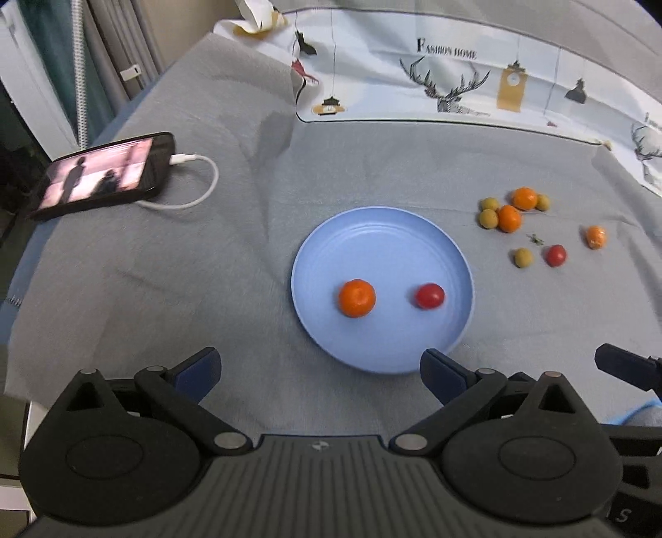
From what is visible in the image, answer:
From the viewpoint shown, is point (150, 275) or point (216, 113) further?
point (216, 113)

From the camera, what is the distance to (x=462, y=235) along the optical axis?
14.69 inches

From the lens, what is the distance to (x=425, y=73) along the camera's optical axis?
0.486 m

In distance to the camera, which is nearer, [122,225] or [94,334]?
[94,334]

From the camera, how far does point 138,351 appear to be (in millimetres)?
192

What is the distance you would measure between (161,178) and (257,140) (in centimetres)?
16.1

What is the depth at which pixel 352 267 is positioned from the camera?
1.129 ft

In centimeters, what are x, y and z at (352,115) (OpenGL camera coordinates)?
(5.3, 29.0, -49.8)

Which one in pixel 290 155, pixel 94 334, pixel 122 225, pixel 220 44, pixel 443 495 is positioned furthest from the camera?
pixel 290 155

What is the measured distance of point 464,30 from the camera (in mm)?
395

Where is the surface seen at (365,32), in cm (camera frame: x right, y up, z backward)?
(7.9, 45.6, -43.7)

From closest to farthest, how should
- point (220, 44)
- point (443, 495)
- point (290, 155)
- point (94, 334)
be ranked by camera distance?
point (443, 495)
point (94, 334)
point (220, 44)
point (290, 155)

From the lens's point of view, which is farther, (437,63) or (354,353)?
(437,63)

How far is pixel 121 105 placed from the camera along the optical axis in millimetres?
595

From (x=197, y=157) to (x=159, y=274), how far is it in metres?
0.104

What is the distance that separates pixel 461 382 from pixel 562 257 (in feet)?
1.202

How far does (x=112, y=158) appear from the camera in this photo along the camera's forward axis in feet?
0.726

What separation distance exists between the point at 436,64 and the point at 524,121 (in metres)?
0.215

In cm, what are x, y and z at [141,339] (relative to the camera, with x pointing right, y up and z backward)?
(-13.4, -4.6, -19.6)

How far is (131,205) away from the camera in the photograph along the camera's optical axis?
217 mm

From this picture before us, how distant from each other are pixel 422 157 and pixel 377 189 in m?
0.108

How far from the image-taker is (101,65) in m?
0.474

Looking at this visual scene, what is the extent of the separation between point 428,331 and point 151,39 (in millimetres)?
1031
